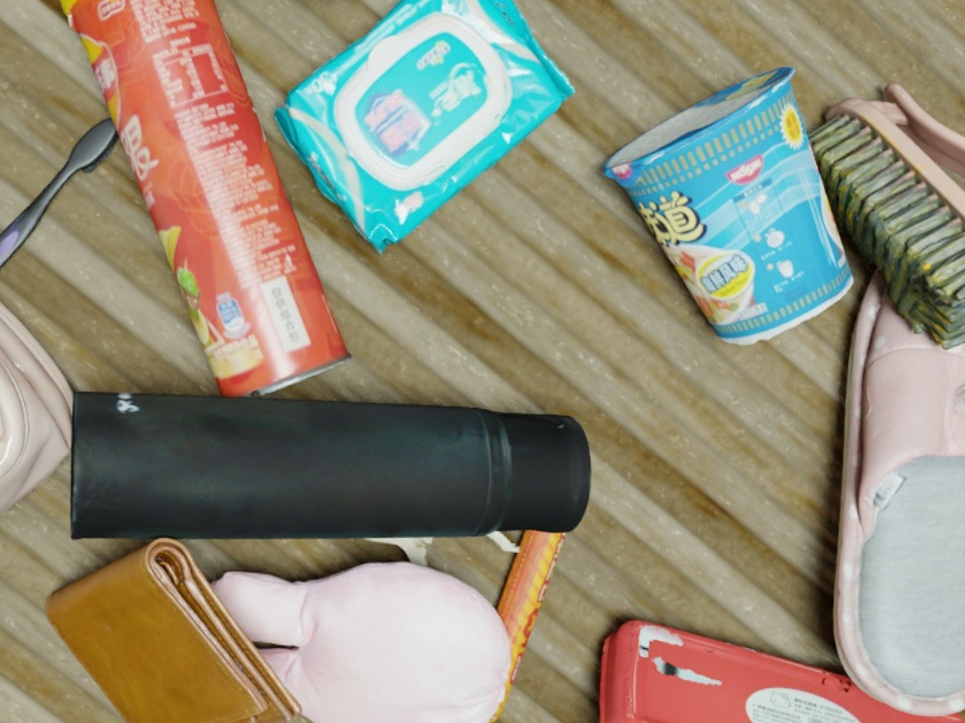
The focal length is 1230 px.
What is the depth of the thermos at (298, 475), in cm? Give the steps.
Edge pixels: (72, 466), (589, 466)
Physical size across the view ≈ 25.0 cm
Size in the image = 589 - 72 = 517 px
Distance = focal length * physical size / size in the image = 1230 * 25.0 / 517 = 59.5 cm
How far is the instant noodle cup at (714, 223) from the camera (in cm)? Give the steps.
Edge pixels: (693, 105), (802, 323)
Physical size across the view ≈ 12.2 cm
Size in the image = sqrt((802 - 693)^2 + (323 - 105)^2) = 244 px
Distance = focal length * physical size / size in the image = 1230 * 12.2 / 244 = 61.5 cm
